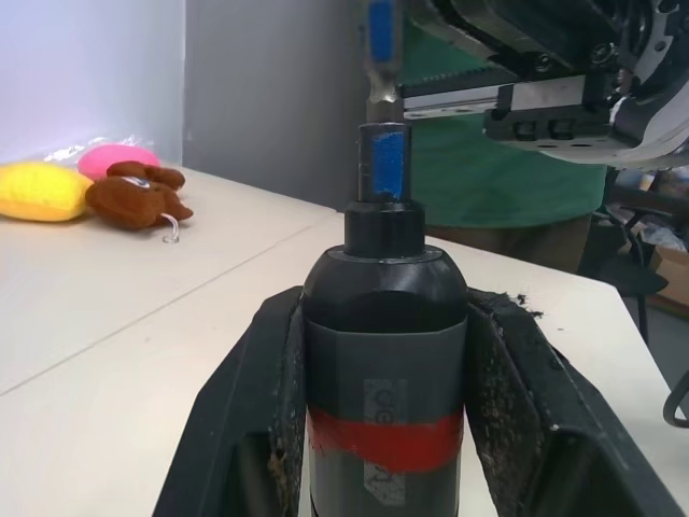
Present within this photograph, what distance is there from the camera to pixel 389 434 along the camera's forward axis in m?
0.077

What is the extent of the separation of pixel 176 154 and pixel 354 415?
918 millimetres

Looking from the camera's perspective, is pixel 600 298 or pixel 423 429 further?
pixel 600 298

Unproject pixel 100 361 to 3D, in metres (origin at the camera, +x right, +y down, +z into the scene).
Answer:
(-0.162, 0.067, 0.276)

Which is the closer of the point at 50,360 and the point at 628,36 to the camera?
the point at 628,36

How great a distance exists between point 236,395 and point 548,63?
0.389 feet

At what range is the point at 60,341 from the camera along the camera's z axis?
28.6cm

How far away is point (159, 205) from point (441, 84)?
0.392 m

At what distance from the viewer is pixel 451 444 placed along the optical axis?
8.2 centimetres

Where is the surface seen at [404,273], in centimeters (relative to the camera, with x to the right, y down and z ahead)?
(1.0, 0.2, 7.6)

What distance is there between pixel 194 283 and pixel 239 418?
0.354 metres

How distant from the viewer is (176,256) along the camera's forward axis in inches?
16.90

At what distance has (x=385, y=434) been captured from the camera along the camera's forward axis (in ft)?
0.252

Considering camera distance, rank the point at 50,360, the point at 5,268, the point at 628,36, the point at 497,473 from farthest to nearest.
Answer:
the point at 5,268 → the point at 50,360 → the point at 628,36 → the point at 497,473

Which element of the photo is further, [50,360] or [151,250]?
[151,250]

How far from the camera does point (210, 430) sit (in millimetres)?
57

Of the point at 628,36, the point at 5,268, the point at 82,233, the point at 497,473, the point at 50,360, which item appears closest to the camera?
the point at 497,473

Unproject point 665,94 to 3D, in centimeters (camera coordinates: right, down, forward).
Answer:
(8.6, -4.5, 11.4)

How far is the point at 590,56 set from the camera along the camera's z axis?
11.2cm

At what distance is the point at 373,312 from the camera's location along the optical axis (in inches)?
2.91

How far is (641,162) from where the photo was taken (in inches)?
5.27

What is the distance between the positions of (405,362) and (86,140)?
77.3 cm

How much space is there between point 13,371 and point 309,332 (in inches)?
10.53
